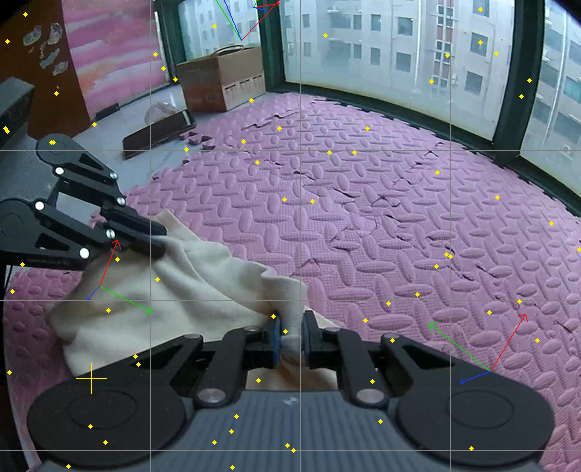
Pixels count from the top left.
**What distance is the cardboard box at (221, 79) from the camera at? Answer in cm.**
51.2

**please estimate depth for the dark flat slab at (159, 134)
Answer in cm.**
47.4

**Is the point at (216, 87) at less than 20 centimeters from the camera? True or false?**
False

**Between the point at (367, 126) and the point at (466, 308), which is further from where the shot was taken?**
point at (367, 126)

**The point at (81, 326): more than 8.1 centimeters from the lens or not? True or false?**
True

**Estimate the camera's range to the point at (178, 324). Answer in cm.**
16.1

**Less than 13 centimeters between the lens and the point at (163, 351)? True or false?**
True

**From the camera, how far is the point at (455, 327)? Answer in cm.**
17.6

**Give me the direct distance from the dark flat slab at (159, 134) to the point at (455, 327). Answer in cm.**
58.2

